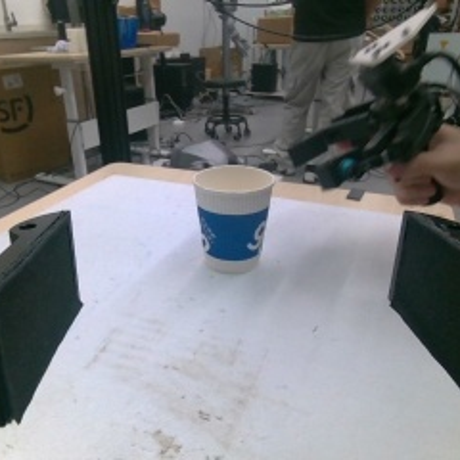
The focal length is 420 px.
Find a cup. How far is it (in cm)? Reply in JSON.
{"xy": [244, 219], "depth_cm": 38.8}
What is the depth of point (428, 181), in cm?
38.4
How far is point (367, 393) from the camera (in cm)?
28.2
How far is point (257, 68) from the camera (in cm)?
444.2
